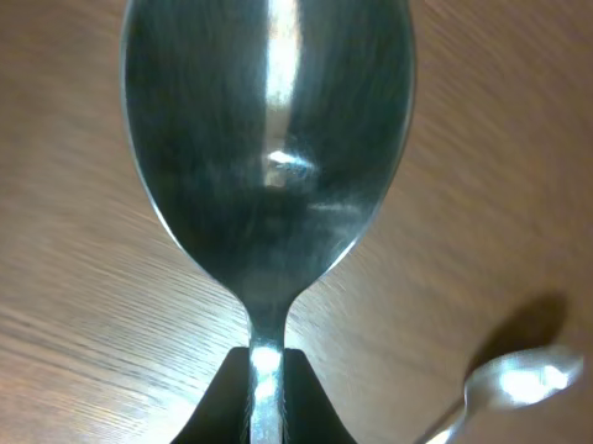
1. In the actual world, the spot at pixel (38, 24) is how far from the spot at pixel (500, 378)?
0.272m.
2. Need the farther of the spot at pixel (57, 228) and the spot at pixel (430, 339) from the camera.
The spot at pixel (430, 339).
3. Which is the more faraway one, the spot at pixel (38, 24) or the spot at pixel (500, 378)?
The spot at pixel (500, 378).
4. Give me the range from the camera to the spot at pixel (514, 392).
0.224m.
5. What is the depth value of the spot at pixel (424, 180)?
0.187m.
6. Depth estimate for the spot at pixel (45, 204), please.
0.169m.
